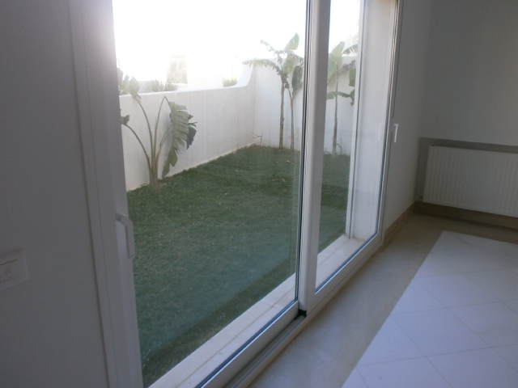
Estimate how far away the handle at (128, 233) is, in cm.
121.4
